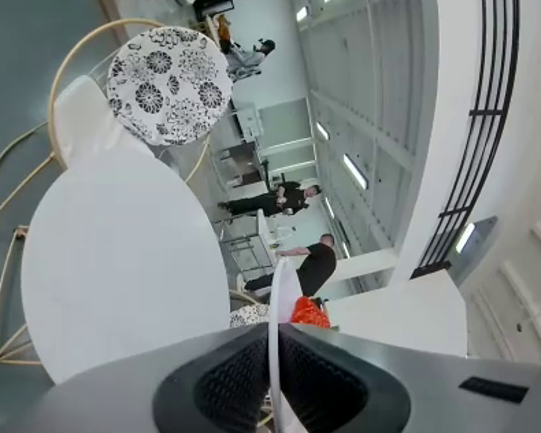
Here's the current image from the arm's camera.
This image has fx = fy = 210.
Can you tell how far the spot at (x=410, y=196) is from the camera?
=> The spot at (x=410, y=196) sits about 2206 mm away.
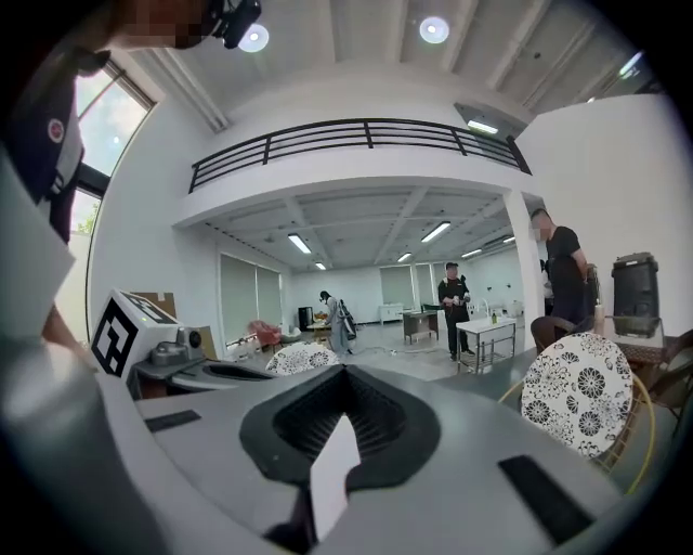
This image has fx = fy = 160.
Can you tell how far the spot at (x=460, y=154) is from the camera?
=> The spot at (x=460, y=154) sits about 1803 mm away.
